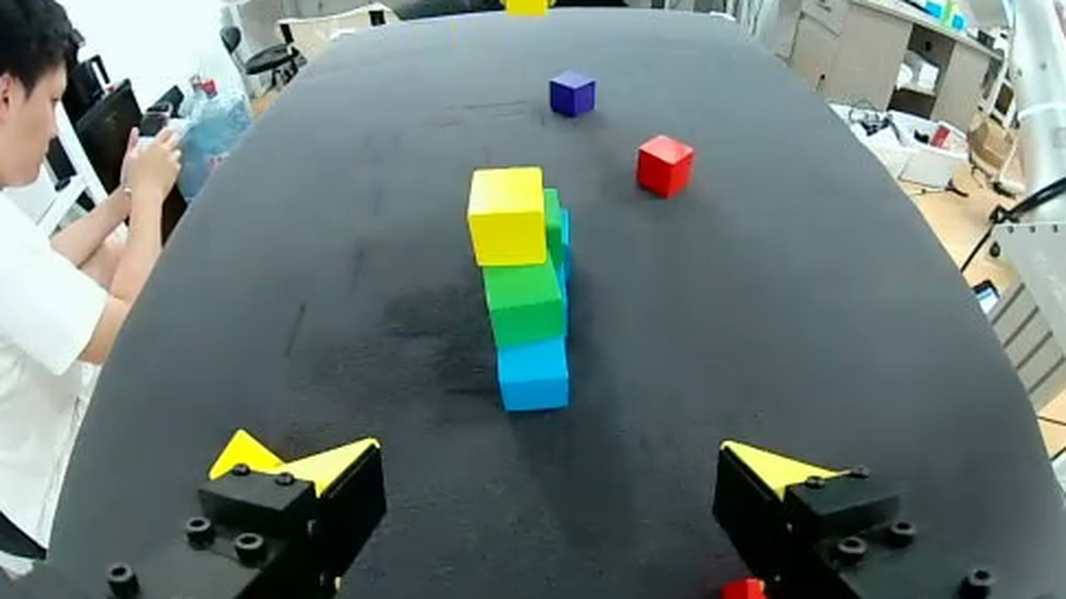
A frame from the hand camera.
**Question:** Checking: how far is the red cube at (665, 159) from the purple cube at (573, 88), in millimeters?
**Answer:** 131

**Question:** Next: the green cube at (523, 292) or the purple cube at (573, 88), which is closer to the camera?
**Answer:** green cube

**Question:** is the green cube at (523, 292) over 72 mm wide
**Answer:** no

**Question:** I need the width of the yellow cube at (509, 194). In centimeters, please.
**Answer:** 3.1

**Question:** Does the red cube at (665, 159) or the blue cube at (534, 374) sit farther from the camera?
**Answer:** red cube

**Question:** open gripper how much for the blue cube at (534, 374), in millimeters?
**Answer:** 30

